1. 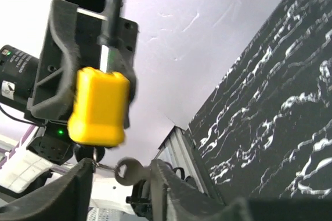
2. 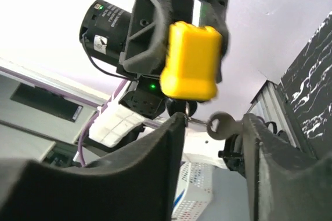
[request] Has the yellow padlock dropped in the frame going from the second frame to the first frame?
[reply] yes
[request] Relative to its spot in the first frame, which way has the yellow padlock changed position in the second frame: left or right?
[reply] right
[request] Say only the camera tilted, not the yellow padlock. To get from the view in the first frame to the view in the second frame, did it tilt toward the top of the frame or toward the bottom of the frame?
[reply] toward the bottom of the frame
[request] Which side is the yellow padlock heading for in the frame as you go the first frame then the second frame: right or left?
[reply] right
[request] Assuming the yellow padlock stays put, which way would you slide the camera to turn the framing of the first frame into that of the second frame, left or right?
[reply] left
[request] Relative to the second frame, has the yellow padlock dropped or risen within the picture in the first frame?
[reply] dropped
